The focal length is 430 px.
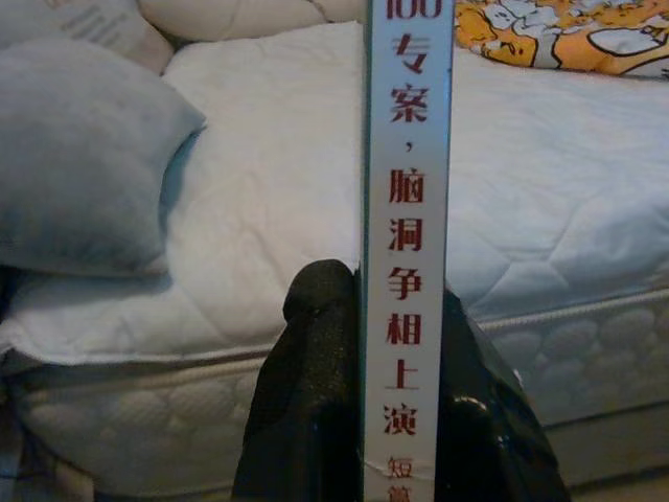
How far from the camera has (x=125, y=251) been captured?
0.38 metres

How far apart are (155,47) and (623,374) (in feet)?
3.75

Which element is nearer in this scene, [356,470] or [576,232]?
[356,470]

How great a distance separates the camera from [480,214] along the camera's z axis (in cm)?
45.2

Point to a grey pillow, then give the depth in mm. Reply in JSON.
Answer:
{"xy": [73, 158], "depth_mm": 376}

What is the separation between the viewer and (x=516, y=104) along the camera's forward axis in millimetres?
648

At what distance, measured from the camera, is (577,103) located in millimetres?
632

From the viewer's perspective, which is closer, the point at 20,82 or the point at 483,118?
the point at 20,82

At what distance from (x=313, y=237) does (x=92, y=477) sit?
1.099ft

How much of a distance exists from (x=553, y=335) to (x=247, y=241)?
13.41 inches

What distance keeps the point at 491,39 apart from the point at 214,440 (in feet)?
2.96

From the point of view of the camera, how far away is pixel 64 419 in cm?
39.1

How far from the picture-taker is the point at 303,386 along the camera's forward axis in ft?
0.20

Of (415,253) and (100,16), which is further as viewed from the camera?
(100,16)

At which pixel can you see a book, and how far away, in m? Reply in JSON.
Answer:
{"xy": [407, 208], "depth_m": 0.059}

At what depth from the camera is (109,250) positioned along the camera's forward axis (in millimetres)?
375

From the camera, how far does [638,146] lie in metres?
0.52

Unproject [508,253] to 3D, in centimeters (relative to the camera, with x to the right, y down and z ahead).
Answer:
(17.1, 0.0, 42.7)

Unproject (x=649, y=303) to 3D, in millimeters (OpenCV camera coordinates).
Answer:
(338, 55, 460)
